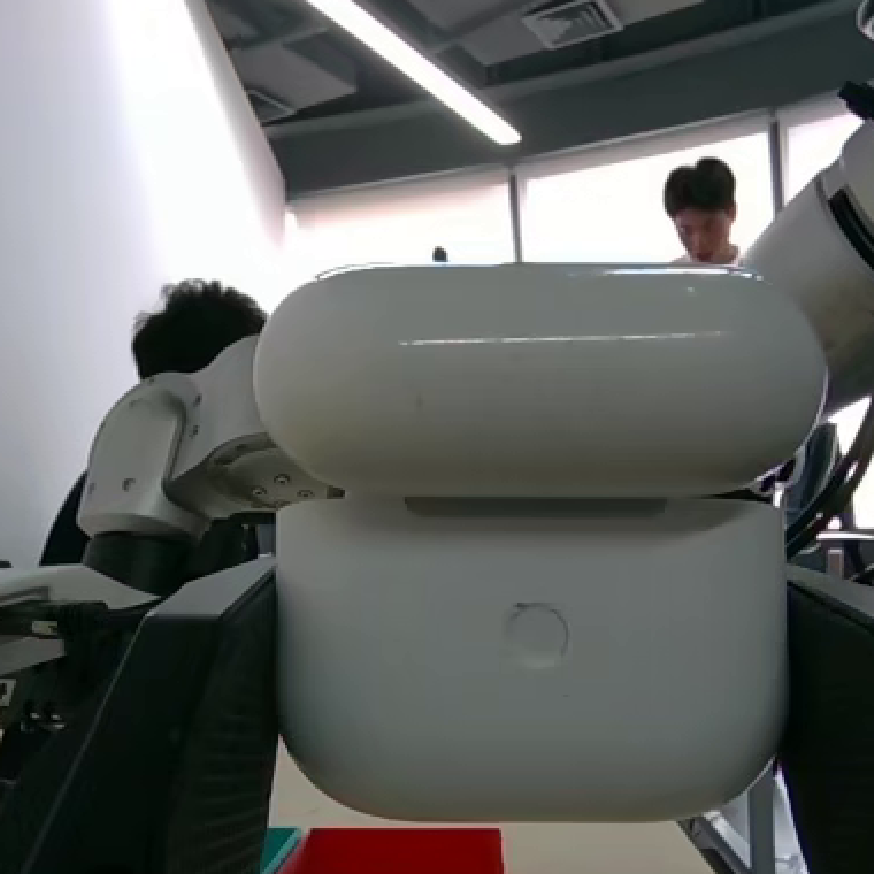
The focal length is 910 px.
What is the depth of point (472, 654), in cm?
8.6
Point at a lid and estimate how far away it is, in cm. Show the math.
Location: (539, 378)
Endpoints: (254, 381), (826, 381)
Size in pixels = 826 - 254 = 572 px
True size ≈ 5.1 cm
Depth = focal length · true size / size in pixels = 910 · 5.1 / 572 = 8.1 cm
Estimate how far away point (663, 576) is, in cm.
8.5
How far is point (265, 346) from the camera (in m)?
0.082
